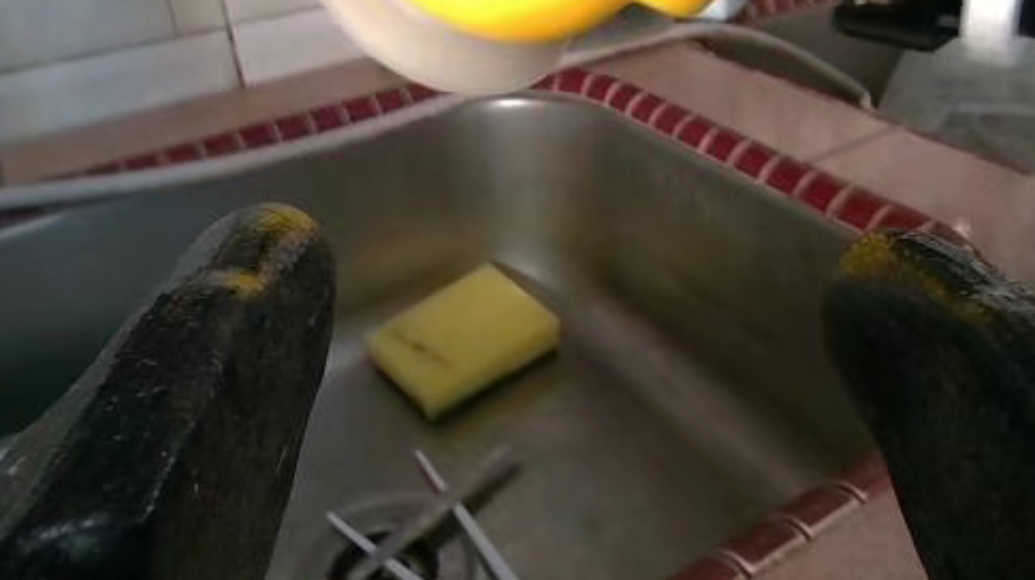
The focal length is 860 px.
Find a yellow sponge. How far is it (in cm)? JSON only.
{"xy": [481, 327], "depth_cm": 50.3}
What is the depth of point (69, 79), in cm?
46.2
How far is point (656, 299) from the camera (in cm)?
48.2
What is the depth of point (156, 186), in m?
0.417
